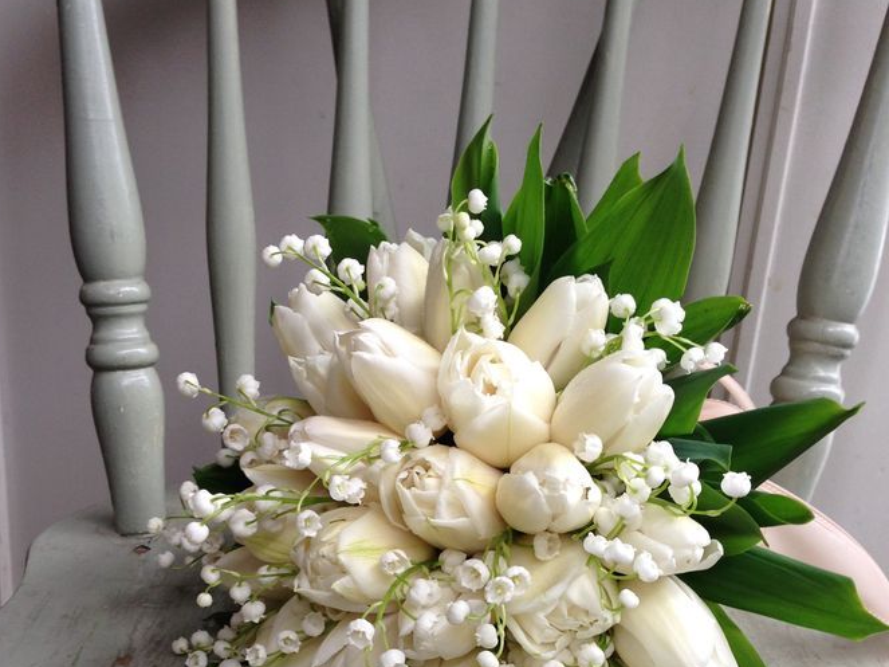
Q1. How far is the green leaf at (528, 218) from where the picture was taken?
Options: 57.0 cm | 38.1 cm
A1. 57.0 cm

Q2. How far into the scene is the spot at (341, 552), counting from the camera?
Options: 32.4 cm | 52.6 cm | 19.9 cm
A2. 52.6 cm

Q3. Checking: how far is the spot at (829, 596) from my camera right now?
Options: 17.9 cm | 10.5 cm | 52.1 cm | 30.5 cm
A3. 52.1 cm

Q4. Camera distance of the spot at (283, 528)?
Options: 34.8 cm | 96.6 cm | 58.0 cm
A4. 58.0 cm

Q5. Could you estimate how far the spot at (574, 427) is from the camera?
Options: 87.7 cm | 53.0 cm
A5. 53.0 cm

